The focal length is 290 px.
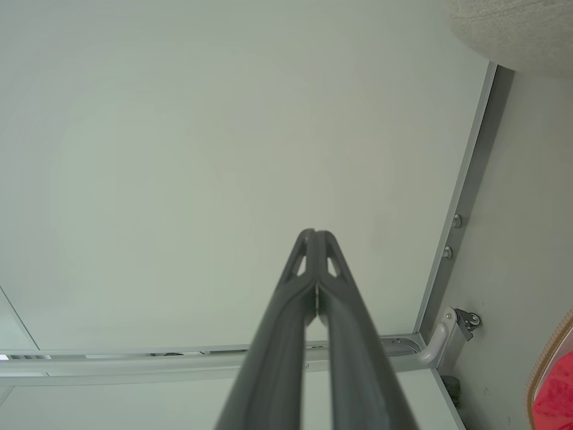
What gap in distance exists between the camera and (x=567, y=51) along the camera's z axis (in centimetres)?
18.7

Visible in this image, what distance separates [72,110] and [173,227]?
29.6 cm

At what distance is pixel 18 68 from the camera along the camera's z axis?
527 mm

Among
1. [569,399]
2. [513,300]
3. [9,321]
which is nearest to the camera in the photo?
[569,399]

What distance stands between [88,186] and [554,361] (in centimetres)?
85.6

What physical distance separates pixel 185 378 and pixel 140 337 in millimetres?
177

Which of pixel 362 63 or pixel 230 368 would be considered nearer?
pixel 362 63

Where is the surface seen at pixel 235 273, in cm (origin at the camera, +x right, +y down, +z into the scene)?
(-13.0, 15.0, 76.6)

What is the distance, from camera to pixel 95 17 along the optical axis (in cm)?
49.9

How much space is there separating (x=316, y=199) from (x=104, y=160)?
0.449 m

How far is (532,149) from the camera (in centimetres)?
53.3

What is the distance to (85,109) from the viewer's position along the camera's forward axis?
56.6 centimetres

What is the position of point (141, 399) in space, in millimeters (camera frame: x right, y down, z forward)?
(-373, 476, 766)

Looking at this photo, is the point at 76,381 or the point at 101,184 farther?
the point at 76,381

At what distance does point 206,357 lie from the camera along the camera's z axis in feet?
2.804

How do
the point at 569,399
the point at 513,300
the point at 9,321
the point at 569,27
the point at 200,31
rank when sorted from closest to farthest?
1. the point at 569,27
2. the point at 569,399
3. the point at 200,31
4. the point at 513,300
5. the point at 9,321

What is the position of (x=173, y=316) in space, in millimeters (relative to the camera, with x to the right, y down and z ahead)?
(-309, 279, 825)

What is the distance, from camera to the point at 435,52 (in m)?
0.539

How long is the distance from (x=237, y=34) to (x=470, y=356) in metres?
0.923

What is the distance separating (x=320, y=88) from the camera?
56.8 cm

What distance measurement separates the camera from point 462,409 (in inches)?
29.91

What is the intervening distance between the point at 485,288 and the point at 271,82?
0.679m
